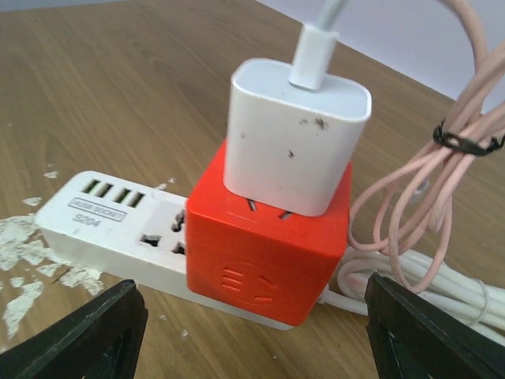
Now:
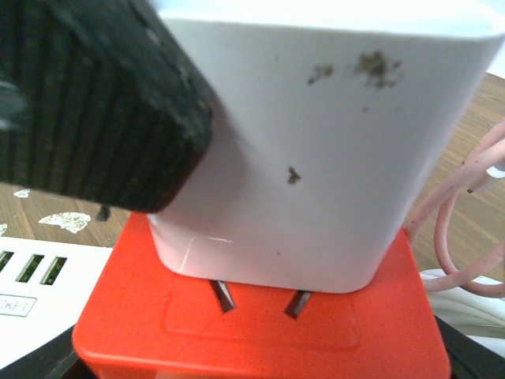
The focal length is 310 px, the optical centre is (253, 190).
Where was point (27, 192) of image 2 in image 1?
[54, 174]
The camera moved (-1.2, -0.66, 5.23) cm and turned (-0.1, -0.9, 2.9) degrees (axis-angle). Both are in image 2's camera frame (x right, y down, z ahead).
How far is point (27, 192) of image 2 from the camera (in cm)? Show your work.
In image 1: (54, 174)
Lens distortion: small
With the camera's turn undone = (54, 174) rotated by (0.1, 0.9, -2.9) degrees = (60, 183)
Disparity in x = 60 − 27 = 33 px
Pixels from centre = 60 − 253 = -193 px
Depth = (focal length × move right − pixels from centre × move ahead) ÷ disparity = (310 × (-1.2) − (-193) × 5.23) ÷ 33 = (-372 − (-1009.39)) ÷ 33 = 637.39 ÷ 33 = 19.3 cm
